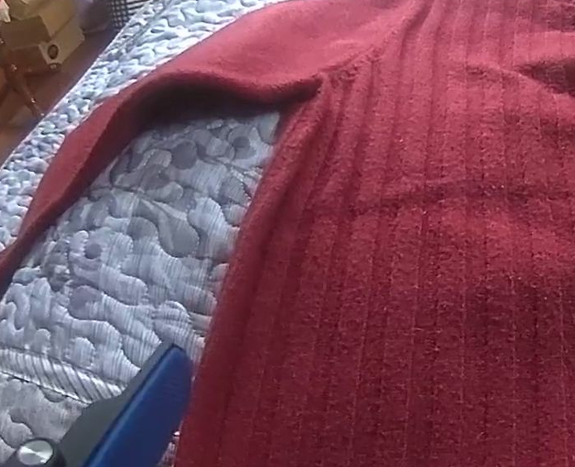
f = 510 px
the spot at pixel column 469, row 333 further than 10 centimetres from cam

Yes

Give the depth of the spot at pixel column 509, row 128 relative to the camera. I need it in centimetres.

28.6 centimetres, roughly.

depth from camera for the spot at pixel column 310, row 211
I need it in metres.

That's 0.275 metres.

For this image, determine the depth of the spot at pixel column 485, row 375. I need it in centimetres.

20.9 centimetres.

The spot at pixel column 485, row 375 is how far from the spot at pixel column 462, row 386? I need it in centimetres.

About 1.1 centimetres.

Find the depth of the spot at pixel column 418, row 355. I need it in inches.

The depth is 8.7 inches.

